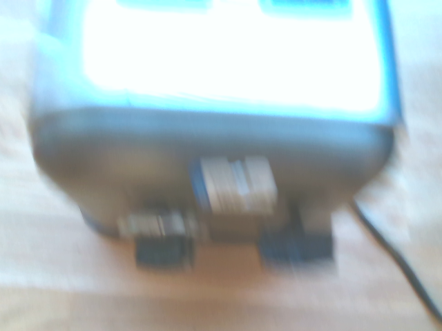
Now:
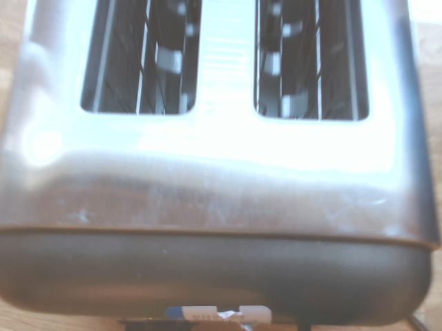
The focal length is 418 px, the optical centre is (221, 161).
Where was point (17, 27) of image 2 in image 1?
out of view
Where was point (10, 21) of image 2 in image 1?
out of view
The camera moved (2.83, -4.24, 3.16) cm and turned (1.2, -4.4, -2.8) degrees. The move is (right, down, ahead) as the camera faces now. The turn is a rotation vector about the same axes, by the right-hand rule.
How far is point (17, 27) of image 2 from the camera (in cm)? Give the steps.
Same point in image 1: out of view, so can't triangulate
Depth by eye ≈ 34.5 cm
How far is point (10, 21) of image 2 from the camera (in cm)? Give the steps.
Same point in image 1: out of view, so can't triangulate
Depth by eye ≈ 34.7 cm
